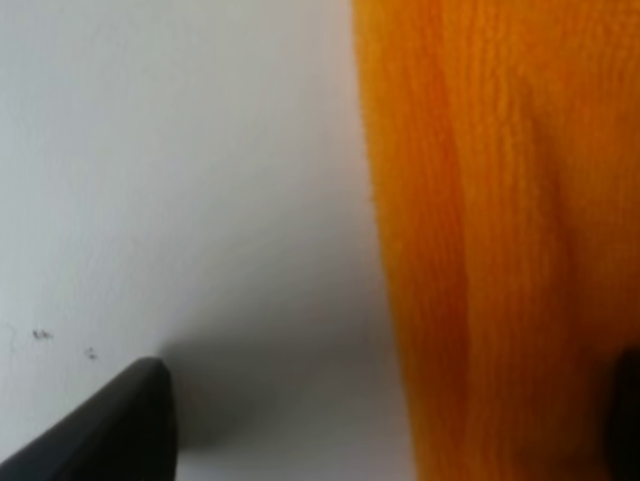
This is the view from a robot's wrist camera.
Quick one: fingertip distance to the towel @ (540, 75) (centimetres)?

About 6.0 centimetres from the towel @ (540, 75).

